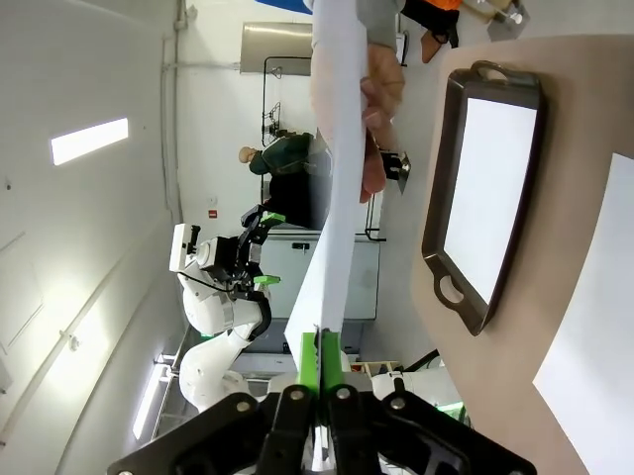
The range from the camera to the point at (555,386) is 0.34 m.
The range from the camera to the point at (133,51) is 2.77 m.
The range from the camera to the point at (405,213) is 3.73 m.
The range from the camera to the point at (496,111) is 0.47 m.
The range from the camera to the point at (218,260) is 0.56 m.
